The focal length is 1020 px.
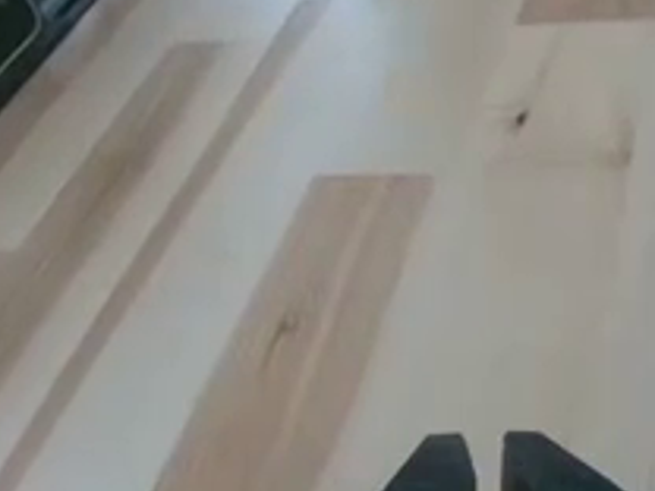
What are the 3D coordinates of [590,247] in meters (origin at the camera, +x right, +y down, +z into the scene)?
(0.065, 0.000, 0.248)

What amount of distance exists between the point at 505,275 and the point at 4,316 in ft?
0.468

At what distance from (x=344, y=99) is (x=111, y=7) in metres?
0.145

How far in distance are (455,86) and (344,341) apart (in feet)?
0.339

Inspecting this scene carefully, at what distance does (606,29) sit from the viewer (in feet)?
1.033

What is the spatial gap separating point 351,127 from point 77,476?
13.3cm

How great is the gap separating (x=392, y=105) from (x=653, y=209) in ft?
0.314

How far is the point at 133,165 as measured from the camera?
335 mm

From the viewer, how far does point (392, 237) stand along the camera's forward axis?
0.894 ft

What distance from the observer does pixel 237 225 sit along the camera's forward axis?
29.5 centimetres

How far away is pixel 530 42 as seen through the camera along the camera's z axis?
1.053 ft

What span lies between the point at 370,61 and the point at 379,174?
0.201ft

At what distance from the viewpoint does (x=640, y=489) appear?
196 millimetres

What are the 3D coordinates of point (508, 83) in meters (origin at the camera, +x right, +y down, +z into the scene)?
(0.055, -0.048, 0.308)

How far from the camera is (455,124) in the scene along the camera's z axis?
30.1cm

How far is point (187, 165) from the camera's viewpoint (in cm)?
32.6

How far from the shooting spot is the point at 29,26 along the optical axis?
15.47 inches

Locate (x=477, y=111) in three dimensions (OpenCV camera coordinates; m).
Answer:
(0.044, -0.039, 0.302)
